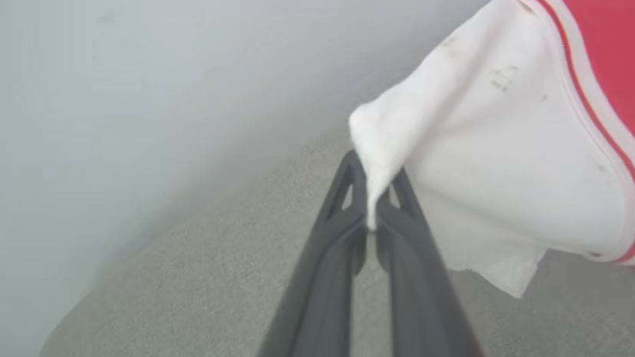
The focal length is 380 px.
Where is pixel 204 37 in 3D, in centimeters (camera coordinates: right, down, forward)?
(-12.4, -15.6, 42.2)

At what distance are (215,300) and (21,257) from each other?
39.0cm

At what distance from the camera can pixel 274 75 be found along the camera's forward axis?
19.09 inches

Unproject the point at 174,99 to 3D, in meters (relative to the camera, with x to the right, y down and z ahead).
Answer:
(-0.168, -0.095, 0.469)

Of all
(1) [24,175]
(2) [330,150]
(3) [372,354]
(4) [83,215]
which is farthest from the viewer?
(4) [83,215]

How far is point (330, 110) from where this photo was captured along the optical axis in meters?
0.55

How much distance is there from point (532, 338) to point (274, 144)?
42.0 cm

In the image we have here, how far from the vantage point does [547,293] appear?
23.6 centimetres

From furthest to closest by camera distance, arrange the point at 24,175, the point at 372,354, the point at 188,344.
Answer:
the point at 24,175, the point at 188,344, the point at 372,354

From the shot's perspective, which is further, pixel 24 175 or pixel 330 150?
pixel 24 175

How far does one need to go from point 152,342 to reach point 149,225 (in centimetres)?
28.2

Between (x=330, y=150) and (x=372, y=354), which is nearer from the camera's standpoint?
(x=372, y=354)

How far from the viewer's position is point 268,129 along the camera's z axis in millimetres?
543

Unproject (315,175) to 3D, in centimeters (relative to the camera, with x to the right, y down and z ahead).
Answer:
(-0.2, -0.3, 37.4)

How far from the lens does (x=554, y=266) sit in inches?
9.45

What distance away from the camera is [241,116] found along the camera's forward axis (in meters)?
0.52

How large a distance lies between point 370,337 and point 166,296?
0.20 m

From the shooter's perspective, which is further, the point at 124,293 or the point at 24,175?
the point at 24,175

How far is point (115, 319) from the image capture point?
38.5 centimetres

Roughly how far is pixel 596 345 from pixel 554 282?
4.2 cm

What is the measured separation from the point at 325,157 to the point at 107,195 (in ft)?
1.07

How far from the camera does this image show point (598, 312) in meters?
0.22

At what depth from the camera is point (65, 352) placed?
39.4cm
